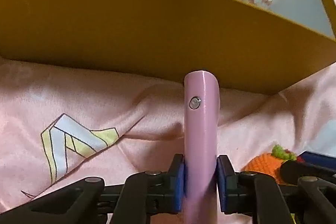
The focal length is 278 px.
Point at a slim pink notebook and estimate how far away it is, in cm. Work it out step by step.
Pixel: (200, 144)
Opposite edges: (183, 153), (217, 153)
Apparent size = 217 − 183 = 34 px
Real size ≈ 1.7 cm
Distance from the camera = focal length × real size ÷ apparent size = 278 × 1.7 ÷ 34 = 13.9 cm
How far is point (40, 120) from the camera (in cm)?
17.1
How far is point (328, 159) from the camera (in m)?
0.218
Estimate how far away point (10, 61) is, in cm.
17.5
